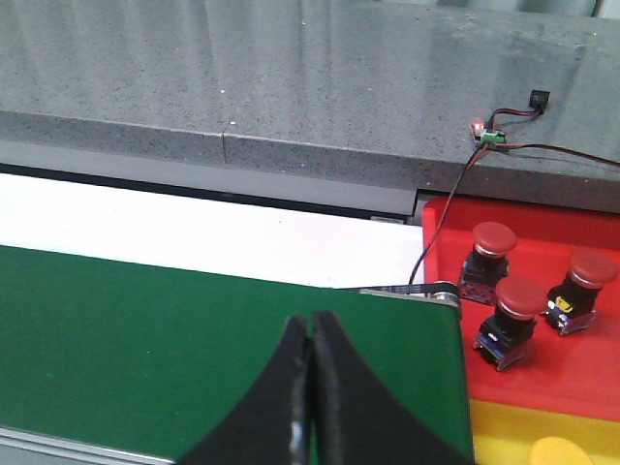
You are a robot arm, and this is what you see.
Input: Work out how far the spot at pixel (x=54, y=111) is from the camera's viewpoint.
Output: about 21.5 inches
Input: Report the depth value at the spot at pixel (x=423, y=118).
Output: about 22.0 inches
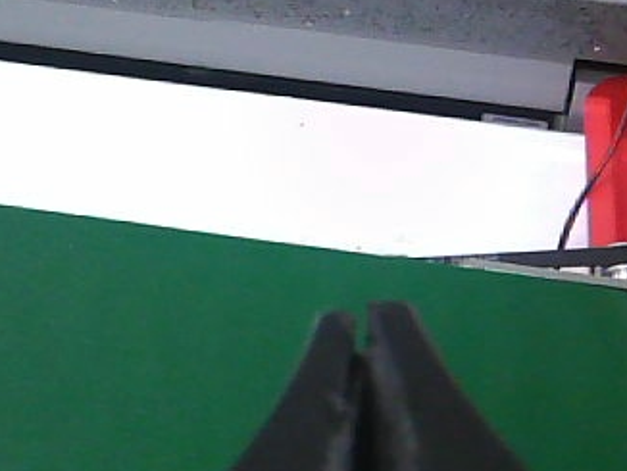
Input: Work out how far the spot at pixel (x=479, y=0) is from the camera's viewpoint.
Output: about 19.2 inches
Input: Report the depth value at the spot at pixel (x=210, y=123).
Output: about 21.8 inches
